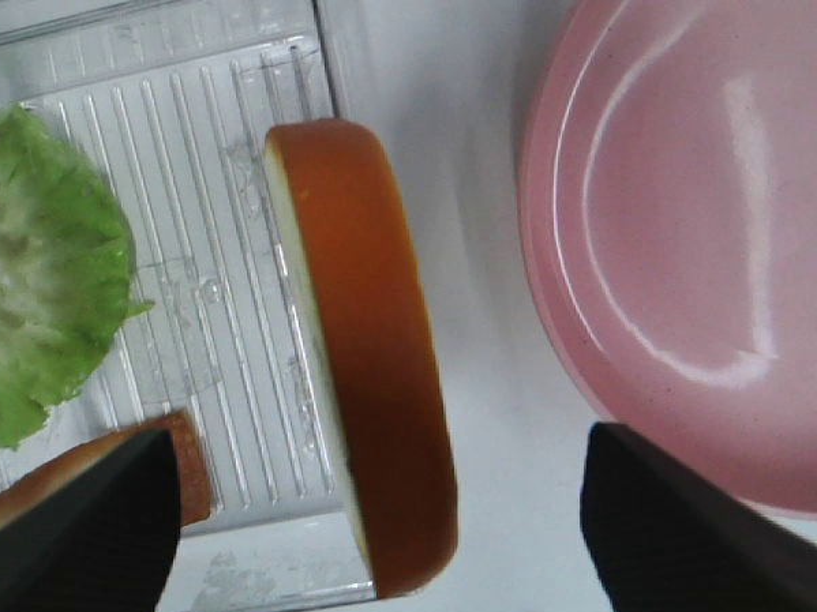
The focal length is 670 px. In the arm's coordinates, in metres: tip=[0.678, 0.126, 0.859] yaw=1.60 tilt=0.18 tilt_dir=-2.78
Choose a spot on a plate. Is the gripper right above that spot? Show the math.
Plate: pixel (670, 169)
Where the gripper would land: (377, 474)
Error right in the image: about 0.093 m
Error up in the image: about 0.054 m
Image right, in the arm's axes = (cos(yaw), sin(yaw)) = (cos(1.60), sin(1.60)) = (-0.029, 1.000)
Image up, in the arm's axes = (-sin(yaw), cos(yaw)) = (-1.000, -0.029)
Move = error right * image right + error up * image up = 0.093 * (-0.029, 1.000) + 0.054 * (-1.000, -0.029) = (-0.057, 0.091) m
Target = tip + move = (0.678, 0.126) + (-0.057, 0.091) = (0.621, 0.217) m
Length of the move = sqrt((-0.057)^2 + 0.091^2) = 0.107 m
Lined up (within 0.02 m)? 0.107 >= 0.02, so no
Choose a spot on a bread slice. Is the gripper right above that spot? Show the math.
Bread slice: pixel (340, 214)
Where the gripper would land: (377, 474)
Error right in the image: about -0.007 m
Error up in the image: about 0.046 m
Image right, in the arm's axes = (cos(yaw), sin(yaw)) = (cos(1.60), sin(1.60)) = (-0.029, 1.000)
Image up, in the arm's axes = (-sin(yaw), cos(yaw)) = (-1.000, -0.029)
Move = error right * image right + error up * image up = -0.007 * (-0.029, 1.000) + 0.046 * (-1.000, -0.029) = (-0.046, -0.008) m
Target = tip + move = (0.678, 0.126) + (-0.046, -0.008) = (0.632, 0.118) m
Length of the move = sqrt((-0.046)^2 + (-0.008)^2) = 0.047 m
Lined up (within 0.02 m)? 0.047 >= 0.02, so no
